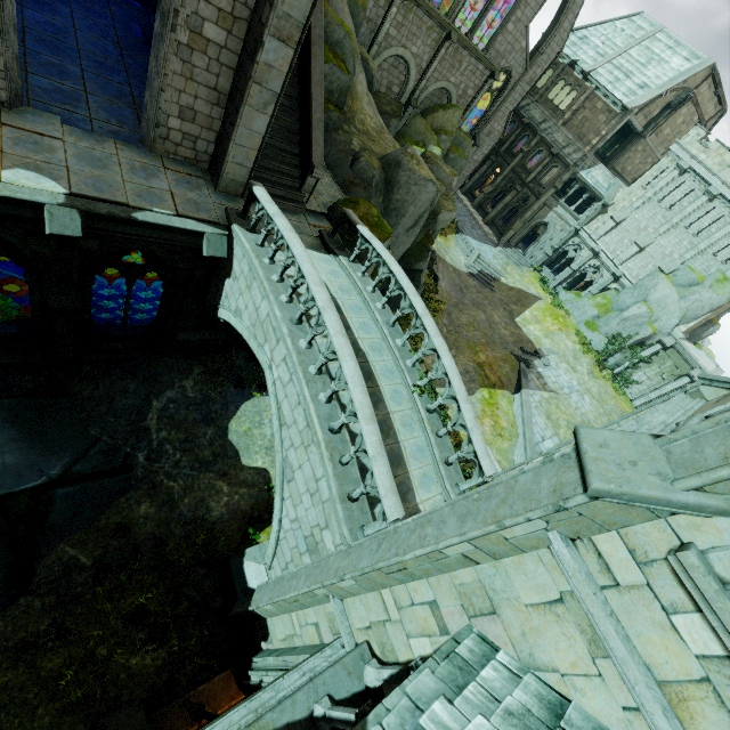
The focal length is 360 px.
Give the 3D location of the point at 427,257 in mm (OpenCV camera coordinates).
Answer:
(3510, -6086, 20609)

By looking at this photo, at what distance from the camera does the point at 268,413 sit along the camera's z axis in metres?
14.7

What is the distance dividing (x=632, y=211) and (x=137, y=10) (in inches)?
1561

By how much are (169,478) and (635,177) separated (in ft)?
175

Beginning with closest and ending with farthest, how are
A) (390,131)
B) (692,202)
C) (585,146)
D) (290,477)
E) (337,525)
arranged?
(337,525), (290,477), (390,131), (692,202), (585,146)

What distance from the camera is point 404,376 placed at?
31.8 ft

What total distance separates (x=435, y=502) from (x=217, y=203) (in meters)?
10.1

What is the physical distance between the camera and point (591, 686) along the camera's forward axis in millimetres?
3607

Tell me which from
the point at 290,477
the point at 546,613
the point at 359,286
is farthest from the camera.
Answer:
the point at 359,286

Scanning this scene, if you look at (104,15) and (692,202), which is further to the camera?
(692,202)

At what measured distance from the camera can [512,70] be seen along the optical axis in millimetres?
29594

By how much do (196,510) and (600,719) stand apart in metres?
11.1

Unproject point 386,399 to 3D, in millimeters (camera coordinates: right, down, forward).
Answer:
(531, 876, 9188)

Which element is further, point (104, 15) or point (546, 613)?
point (104, 15)

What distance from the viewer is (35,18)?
10672 mm

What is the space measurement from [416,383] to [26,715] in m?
10.9

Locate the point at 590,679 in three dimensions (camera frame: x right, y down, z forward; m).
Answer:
(2.23, 3.11, 3.61)

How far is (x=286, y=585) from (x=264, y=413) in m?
7.78

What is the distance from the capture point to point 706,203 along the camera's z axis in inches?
1208

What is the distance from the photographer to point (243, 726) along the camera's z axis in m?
5.24

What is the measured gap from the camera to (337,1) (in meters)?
15.5

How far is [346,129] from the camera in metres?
17.0
